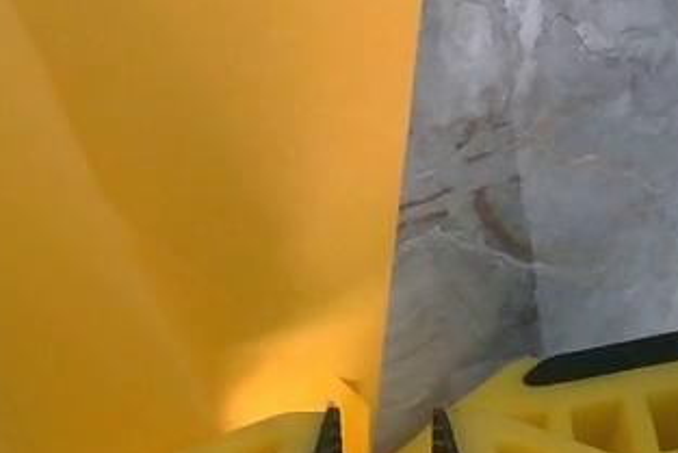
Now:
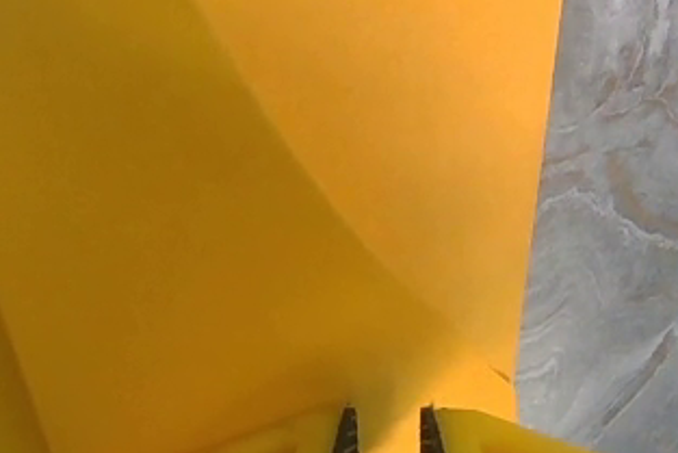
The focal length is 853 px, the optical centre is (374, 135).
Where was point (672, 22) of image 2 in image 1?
[540, 61]
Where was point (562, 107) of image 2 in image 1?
[416, 153]
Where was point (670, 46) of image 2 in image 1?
[539, 84]
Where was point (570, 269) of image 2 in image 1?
[439, 304]
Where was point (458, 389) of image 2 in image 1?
hidden
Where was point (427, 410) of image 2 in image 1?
on the gripper
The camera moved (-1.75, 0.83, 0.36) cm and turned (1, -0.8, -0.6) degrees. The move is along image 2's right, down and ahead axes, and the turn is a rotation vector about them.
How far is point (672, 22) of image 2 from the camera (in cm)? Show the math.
In image 1: (540, 61)
Lens distortion: small
Corrected for the turn = (540, 61) rotated by (-1, 0.8, 0.6) degrees = (553, 78)
Parallax in x = 553 - 672 = -119 px
Pixels from centre = 553 - 374 = 179 px
Depth = (focal length × move right - pixels from centre × move ahead) / parallax = (853 × (-1.75) - 179 × 0.36) / (-119) = (-1492.75 - 64.44) / (-119) = -1557.19 / (-119) = 13.1 cm
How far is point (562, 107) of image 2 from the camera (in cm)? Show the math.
In image 1: (416, 153)
Lens distortion: small
Corrected for the turn = (416, 153) rotated by (-1, 0.8, 0.6) degrees = (428, 168)
Parallax in x = 428 - 562 = -134 px
Pixels from centre = 428 - 374 = 54 px
Depth = (focal length × move right - pixels from centre × move ahead) / parallax = (853 × (-1.75) - 54 × 0.36) / (-134) = (-1492.75 - 19.44) / (-134) = -1512.19 / (-134) = 11.3 cm
